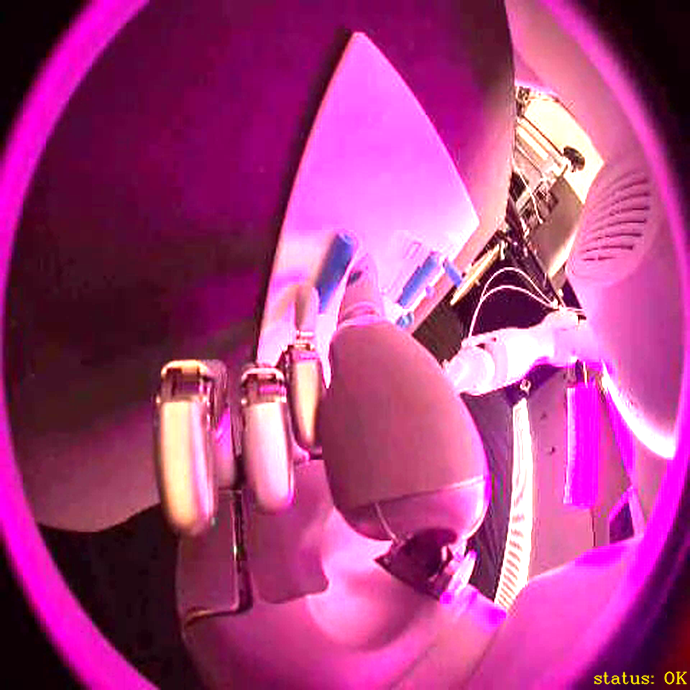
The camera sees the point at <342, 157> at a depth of 3.0 inches.
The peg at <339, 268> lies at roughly 4.3 inches from the camera.
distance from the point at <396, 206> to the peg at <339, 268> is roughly 2.5 inches
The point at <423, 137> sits 3.6 inches from the camera.
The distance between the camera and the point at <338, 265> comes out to 4.2 inches.
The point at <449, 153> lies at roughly 4.5 inches from the camera.
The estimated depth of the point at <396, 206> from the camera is 4.9 inches.
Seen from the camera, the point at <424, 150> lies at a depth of 3.9 inches.
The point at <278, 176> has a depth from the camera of 2.7 inches.
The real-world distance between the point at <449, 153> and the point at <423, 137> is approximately 1.8 inches.
